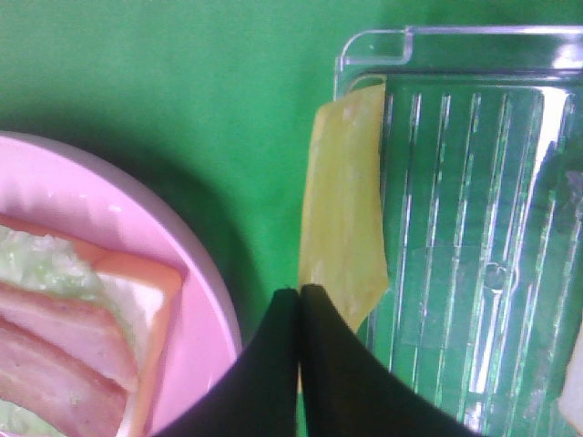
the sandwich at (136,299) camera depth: 20.2 centimeters.
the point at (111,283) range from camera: 20.0 centimeters.
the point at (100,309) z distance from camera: 19.3 centimeters.
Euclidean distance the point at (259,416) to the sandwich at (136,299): 15.2 centimeters.
